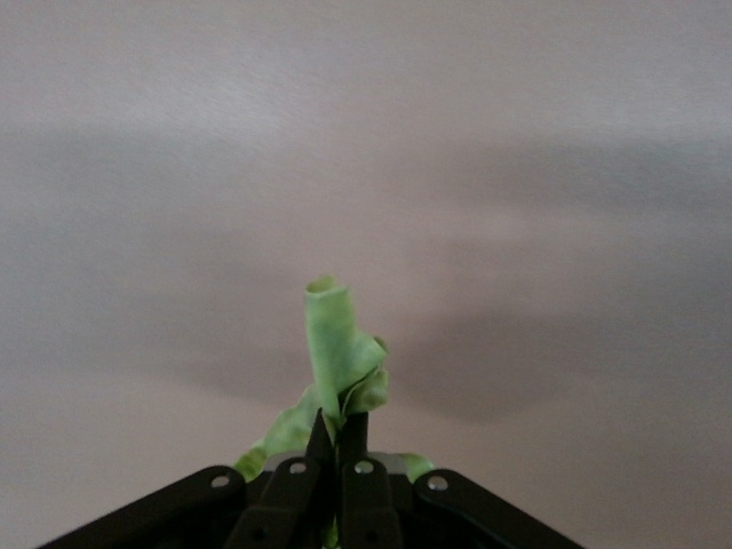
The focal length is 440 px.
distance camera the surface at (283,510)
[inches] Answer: 3.7 in
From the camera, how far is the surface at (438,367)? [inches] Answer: 10.3 in
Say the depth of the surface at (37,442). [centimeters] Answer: 31.1 cm
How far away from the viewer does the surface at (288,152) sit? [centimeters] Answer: 23.2 cm
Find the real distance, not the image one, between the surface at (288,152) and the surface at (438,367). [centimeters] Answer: 14.7 cm
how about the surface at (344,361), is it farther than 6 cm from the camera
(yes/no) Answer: Yes
